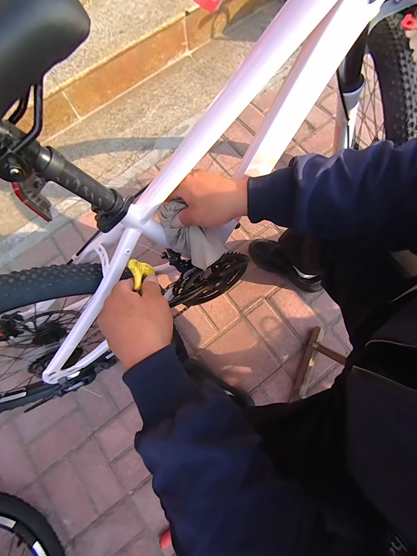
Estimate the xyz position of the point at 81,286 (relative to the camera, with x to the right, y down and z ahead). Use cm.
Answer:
(-21.0, 1.4, 39.8)

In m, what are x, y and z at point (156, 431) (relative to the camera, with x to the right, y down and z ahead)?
(-0.048, 0.140, 0.221)

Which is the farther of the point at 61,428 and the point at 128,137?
the point at 128,137

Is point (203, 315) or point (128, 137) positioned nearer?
point (203, 315)

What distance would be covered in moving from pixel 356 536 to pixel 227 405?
0.150 meters

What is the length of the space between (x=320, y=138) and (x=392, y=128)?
2.148 feet

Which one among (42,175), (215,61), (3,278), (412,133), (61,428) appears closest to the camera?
(42,175)

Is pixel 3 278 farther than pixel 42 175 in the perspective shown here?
Yes

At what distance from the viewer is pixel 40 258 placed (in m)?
0.896

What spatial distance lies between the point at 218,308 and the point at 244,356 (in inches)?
7.05

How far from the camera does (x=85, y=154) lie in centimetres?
100.5

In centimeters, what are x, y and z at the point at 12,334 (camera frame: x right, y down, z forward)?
(-40.6, 11.6, 49.8)

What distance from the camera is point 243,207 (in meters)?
0.335

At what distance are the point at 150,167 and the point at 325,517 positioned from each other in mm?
1068

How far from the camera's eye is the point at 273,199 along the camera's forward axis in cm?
31.9

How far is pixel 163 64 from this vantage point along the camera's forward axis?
1076 millimetres

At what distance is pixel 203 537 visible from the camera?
0.197 metres

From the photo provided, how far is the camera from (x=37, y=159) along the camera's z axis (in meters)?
0.238

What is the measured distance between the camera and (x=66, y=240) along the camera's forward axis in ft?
3.018

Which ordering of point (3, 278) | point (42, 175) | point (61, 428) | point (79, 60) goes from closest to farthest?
point (42, 175)
point (3, 278)
point (61, 428)
point (79, 60)

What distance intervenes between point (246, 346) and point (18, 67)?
0.772 m

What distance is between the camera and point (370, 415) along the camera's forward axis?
0.677 feet

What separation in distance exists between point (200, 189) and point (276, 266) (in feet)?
1.712
